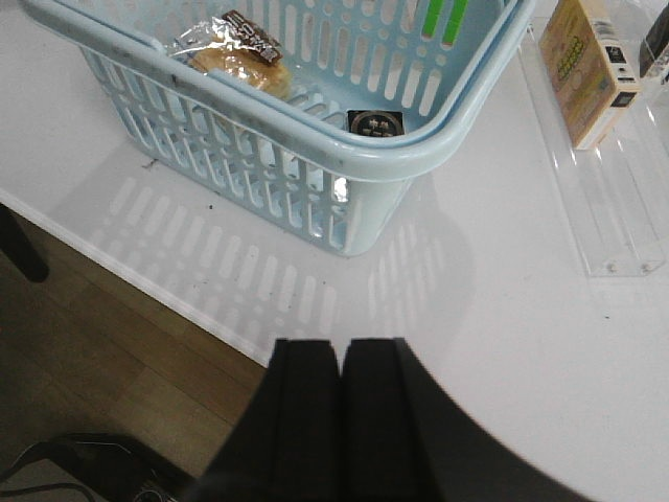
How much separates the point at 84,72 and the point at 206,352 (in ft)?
2.408

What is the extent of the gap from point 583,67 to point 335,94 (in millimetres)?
243

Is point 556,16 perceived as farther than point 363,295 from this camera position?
Yes

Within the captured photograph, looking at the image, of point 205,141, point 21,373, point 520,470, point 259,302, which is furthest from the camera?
point 21,373

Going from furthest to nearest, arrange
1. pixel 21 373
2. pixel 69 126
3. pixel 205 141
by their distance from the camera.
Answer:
pixel 21 373 > pixel 69 126 > pixel 205 141

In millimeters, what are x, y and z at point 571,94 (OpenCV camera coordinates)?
(242, -145, 524)

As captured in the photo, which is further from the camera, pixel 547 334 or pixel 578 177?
pixel 578 177

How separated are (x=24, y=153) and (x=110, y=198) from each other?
0.323 feet

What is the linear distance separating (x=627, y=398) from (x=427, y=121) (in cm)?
29.0

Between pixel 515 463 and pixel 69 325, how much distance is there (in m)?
1.240

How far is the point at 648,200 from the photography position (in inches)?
19.80

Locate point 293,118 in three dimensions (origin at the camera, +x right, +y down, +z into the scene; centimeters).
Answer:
(-2.1, -6.6, 28.2)

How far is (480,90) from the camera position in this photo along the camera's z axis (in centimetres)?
30.4

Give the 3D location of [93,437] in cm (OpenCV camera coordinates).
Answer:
(-46.6, 39.0, 101.8)

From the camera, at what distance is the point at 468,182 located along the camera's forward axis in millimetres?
502

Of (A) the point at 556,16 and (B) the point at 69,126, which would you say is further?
(A) the point at 556,16

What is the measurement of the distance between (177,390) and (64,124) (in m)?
0.734

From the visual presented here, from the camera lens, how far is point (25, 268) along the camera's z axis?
3.703 ft

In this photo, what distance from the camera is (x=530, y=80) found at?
57.5cm

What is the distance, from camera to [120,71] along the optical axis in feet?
1.204

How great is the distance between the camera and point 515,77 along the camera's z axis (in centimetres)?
57.6

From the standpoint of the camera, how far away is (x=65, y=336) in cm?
113.3

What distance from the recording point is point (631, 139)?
1.775 feet
